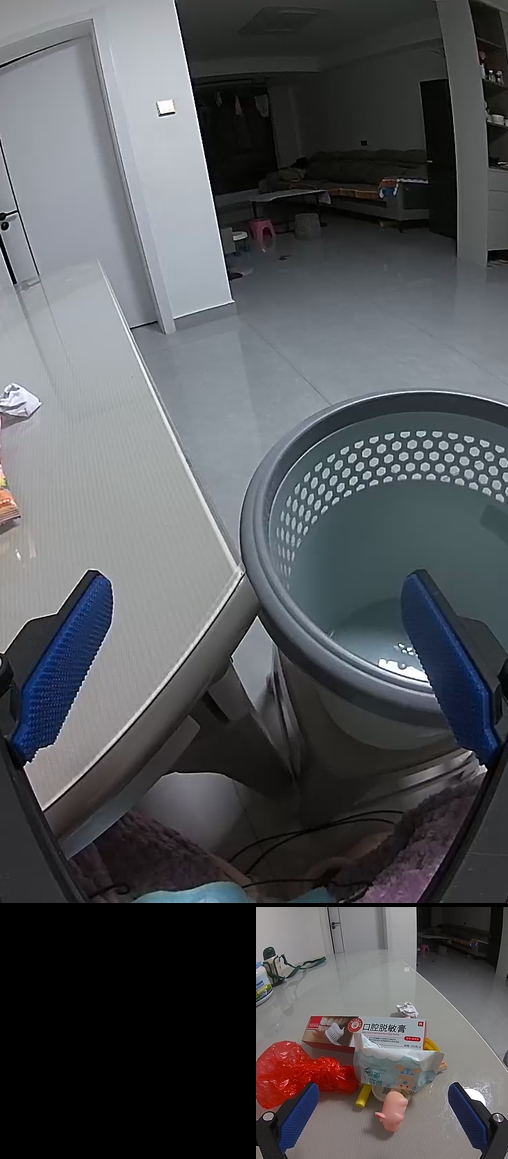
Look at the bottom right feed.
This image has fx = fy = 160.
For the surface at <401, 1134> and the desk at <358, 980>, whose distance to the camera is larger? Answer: desk at <358, 980>
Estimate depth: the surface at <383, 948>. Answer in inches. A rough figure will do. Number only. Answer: 89
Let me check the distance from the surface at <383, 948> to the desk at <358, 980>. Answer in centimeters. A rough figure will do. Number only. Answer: 206
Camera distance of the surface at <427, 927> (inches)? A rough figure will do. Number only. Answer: 222
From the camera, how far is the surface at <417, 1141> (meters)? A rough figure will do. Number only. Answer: 0.16
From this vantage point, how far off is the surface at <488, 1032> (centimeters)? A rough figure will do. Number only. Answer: 137
